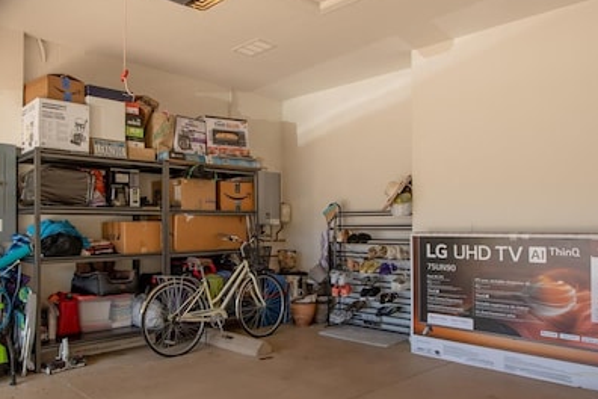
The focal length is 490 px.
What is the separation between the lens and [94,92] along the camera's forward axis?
4.43 metres

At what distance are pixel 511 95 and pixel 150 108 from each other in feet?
11.3

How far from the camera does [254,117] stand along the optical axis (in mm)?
6710

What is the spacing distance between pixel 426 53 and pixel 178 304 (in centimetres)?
345

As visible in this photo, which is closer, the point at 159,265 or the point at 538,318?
the point at 538,318

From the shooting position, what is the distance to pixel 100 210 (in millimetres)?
4423

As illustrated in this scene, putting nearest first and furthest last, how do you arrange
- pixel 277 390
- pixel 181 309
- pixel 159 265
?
pixel 277 390
pixel 181 309
pixel 159 265

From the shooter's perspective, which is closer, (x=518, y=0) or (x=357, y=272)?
(x=518, y=0)

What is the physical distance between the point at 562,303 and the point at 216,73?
4157mm

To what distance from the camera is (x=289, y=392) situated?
11.8ft

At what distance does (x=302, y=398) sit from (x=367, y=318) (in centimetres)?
236

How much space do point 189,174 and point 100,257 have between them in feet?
4.44

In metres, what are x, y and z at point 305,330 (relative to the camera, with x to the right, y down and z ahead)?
(0.06, 1.46, 5.61)

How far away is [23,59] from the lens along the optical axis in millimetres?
4346

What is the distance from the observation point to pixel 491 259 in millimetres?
4256

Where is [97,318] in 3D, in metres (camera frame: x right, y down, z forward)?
(-1.89, 1.10, 4.52)

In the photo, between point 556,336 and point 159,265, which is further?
point 159,265

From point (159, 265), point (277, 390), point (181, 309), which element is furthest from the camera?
point (159, 265)

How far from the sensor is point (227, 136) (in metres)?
5.62

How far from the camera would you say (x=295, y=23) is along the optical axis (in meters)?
4.29

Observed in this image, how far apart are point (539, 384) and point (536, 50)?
2692 millimetres

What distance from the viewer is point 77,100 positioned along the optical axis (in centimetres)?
433

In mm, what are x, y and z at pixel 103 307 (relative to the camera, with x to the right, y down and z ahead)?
(-1842, 1009, 4549)
